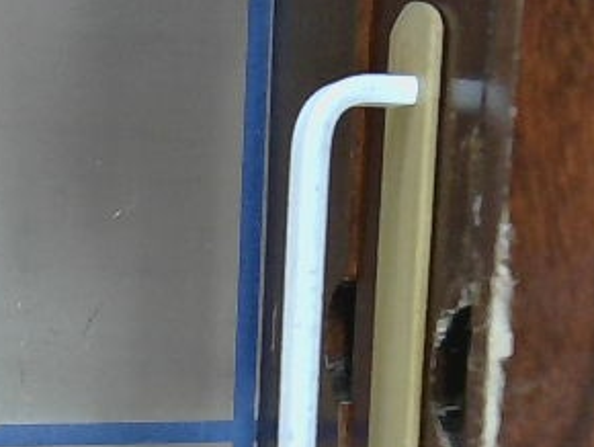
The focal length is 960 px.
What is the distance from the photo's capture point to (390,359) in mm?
272

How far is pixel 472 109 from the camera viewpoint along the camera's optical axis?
0.24 meters

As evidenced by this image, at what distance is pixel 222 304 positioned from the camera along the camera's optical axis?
42.8cm

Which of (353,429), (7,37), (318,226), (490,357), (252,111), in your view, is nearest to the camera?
(490,357)

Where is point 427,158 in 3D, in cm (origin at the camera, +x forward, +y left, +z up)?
(25.7, -3.4, 1.7)

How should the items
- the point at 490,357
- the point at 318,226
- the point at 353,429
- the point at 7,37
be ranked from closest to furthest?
the point at 490,357 → the point at 318,226 → the point at 353,429 → the point at 7,37

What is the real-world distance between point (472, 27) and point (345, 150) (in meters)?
0.07

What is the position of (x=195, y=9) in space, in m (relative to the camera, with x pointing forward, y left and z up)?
(0.419, 0.044, 0.091)

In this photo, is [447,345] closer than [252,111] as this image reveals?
Yes

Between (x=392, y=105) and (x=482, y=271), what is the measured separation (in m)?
0.06

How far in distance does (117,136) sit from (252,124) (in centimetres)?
5.9

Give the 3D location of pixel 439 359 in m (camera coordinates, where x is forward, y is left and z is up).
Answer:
(0.248, -0.037, -0.035)

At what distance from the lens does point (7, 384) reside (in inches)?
15.99

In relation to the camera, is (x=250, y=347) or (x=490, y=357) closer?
(x=490, y=357)

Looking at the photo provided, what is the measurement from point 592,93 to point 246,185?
0.22 meters

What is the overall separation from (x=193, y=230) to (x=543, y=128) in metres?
0.22

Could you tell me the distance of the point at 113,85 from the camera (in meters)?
0.41

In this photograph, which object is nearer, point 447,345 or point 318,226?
point 447,345

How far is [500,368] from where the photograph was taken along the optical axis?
0.744 ft

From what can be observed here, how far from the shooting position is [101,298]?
1.360 feet

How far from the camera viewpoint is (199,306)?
426 millimetres

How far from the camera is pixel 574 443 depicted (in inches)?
9.19

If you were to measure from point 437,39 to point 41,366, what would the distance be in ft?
0.78
